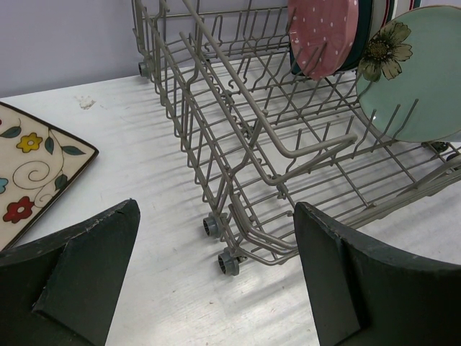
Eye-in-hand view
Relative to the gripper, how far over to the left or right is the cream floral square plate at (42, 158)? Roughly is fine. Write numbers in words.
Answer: Left twenty-six centimetres
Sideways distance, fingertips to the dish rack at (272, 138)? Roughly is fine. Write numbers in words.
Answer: Right four centimetres
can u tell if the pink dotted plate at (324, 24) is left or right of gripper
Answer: Right
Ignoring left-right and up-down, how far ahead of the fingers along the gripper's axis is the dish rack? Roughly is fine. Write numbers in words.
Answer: Six centimetres
